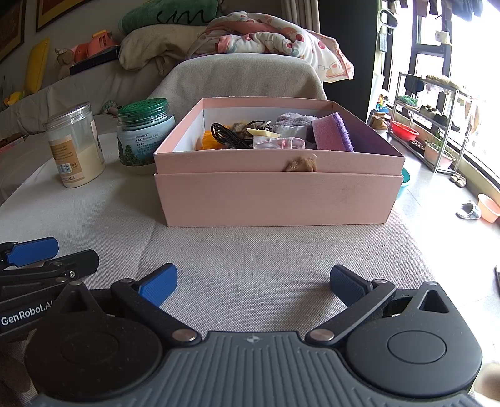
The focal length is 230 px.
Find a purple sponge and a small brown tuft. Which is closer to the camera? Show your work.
Purple sponge: at (333, 131), depth: about 20.6 cm
Small brown tuft: at (302, 164), depth: about 15.9 cm
Compare the depths: 15.9 < 20.6
Closer: small brown tuft
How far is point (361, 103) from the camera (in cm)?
86.9
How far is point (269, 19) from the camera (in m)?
0.439
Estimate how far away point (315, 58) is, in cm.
46.1
